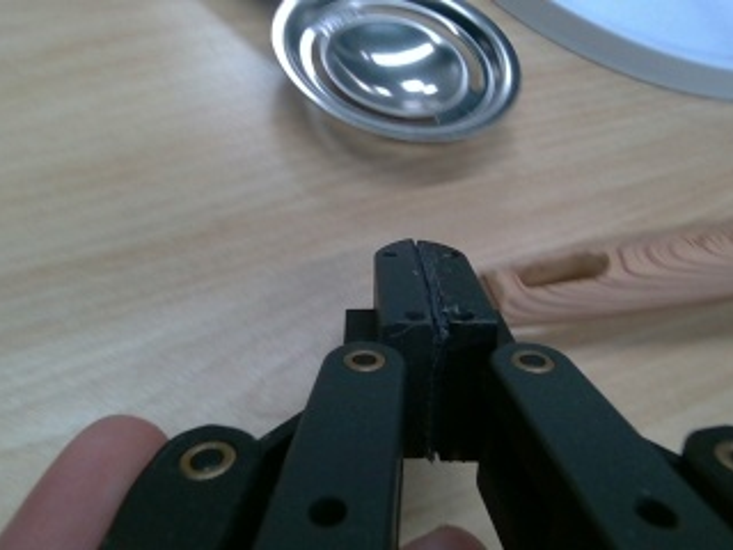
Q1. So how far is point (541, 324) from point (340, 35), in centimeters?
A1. 10 cm

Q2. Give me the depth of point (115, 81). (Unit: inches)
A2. 5 in

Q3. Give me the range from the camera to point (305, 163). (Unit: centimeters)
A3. 13 cm

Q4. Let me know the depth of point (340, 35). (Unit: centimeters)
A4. 14 cm

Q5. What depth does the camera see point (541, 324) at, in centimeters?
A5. 12 cm

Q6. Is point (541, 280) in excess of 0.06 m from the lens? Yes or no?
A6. yes

